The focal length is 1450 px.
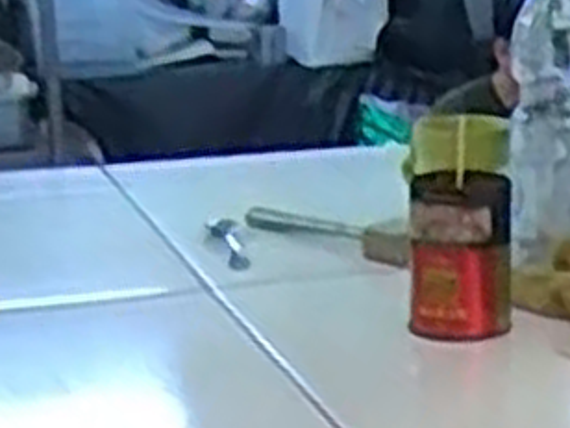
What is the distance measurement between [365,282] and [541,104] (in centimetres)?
19.4

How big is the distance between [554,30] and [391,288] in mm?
230

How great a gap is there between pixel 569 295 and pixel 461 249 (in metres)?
0.083

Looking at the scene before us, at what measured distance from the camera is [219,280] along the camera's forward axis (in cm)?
110.1

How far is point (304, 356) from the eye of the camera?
1.022 m

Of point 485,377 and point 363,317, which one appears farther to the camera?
point 363,317

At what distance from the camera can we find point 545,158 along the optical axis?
99.0 centimetres

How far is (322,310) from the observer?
1.061 meters

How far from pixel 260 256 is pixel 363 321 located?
0.120 metres

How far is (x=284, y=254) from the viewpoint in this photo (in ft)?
3.704

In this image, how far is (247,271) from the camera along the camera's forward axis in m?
1.096

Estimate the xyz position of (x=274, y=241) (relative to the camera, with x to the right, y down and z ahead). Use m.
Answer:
(-0.008, 0.022, 1.163)

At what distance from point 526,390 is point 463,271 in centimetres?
11.7

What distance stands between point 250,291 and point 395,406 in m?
0.168

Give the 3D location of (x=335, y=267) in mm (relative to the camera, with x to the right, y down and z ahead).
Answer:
(39, 41, 1101)

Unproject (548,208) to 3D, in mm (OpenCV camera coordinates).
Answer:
(185, -4, 1006)

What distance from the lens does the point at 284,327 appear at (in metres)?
1.055

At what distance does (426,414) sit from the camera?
0.931 meters

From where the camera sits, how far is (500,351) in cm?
93.9
